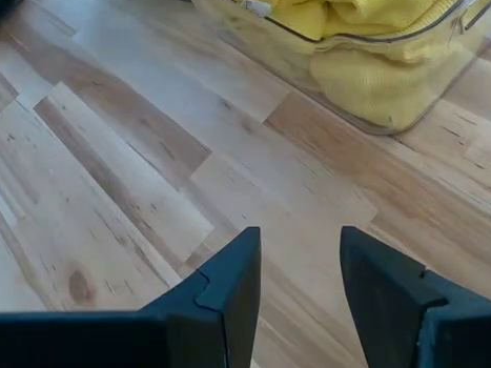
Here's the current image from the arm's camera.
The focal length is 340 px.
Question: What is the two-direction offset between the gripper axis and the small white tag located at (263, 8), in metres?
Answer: left 0.018 metres, up 0.084 metres

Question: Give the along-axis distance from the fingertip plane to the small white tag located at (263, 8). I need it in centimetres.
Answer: 15.4 centimetres

